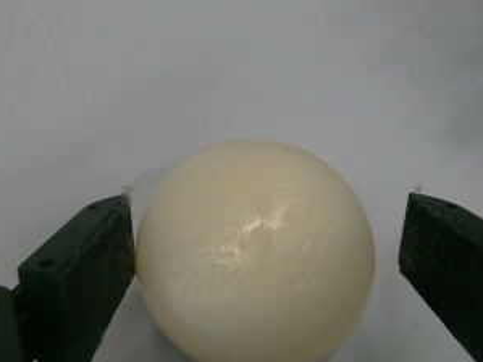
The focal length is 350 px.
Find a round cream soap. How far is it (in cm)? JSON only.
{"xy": [256, 241], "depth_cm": 9.0}
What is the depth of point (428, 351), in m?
0.112
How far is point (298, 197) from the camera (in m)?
0.096
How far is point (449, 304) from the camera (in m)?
0.078
